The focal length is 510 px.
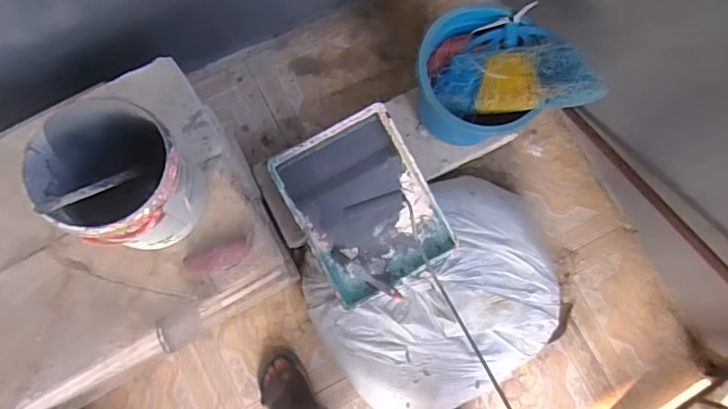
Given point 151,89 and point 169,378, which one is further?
point 169,378

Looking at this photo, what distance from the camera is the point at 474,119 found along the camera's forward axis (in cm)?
100.7

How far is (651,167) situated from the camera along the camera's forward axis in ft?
3.583

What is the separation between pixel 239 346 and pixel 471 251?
575mm

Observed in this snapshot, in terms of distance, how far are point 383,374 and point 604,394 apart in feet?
1.748

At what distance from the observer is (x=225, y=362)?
1.171 m

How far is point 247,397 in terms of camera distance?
116.0 cm

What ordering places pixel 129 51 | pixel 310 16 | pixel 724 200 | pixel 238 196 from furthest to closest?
1. pixel 310 16
2. pixel 129 51
3. pixel 724 200
4. pixel 238 196

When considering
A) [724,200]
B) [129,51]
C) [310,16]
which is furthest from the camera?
[310,16]

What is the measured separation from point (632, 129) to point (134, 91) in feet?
3.260

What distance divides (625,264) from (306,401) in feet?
2.658

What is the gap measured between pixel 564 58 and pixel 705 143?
0.331m

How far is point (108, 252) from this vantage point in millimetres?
806

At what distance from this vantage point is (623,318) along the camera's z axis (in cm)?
120.4

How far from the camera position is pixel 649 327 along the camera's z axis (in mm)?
1196

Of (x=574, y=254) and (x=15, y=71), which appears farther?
(x=574, y=254)

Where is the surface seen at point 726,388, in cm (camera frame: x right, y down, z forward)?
(79.1, 40.2, 111.4)

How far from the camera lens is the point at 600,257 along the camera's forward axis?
1224 mm

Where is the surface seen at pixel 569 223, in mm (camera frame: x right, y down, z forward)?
(500, 46, 1240)

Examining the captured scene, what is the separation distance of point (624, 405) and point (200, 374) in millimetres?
980

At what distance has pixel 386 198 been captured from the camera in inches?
44.22

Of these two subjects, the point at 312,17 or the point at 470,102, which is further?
the point at 312,17

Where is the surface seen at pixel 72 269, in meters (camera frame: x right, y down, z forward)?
(-0.457, 0.101, 0.797)
